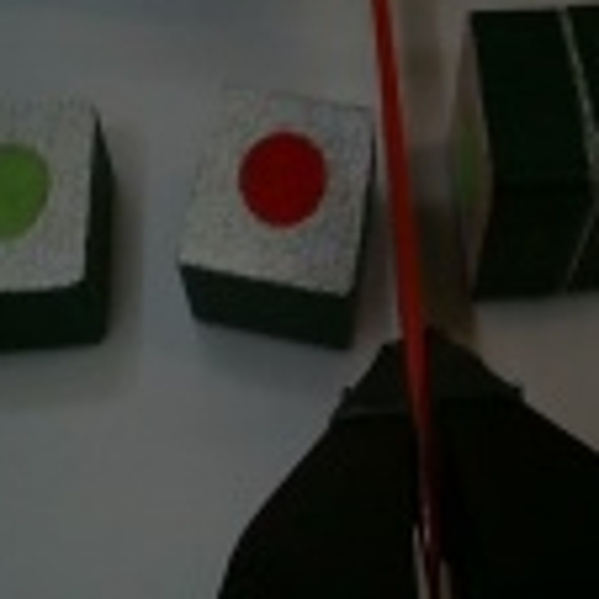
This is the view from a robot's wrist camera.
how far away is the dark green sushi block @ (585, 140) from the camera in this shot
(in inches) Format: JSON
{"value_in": 6.5}

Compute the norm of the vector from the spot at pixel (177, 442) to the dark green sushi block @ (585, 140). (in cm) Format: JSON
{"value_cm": 10.5}

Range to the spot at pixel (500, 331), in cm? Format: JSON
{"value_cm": 19.7}

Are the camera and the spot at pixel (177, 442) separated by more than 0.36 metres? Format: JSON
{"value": false}

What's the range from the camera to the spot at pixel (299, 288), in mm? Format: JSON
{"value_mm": 176}

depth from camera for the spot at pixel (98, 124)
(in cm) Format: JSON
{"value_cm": 20.2}

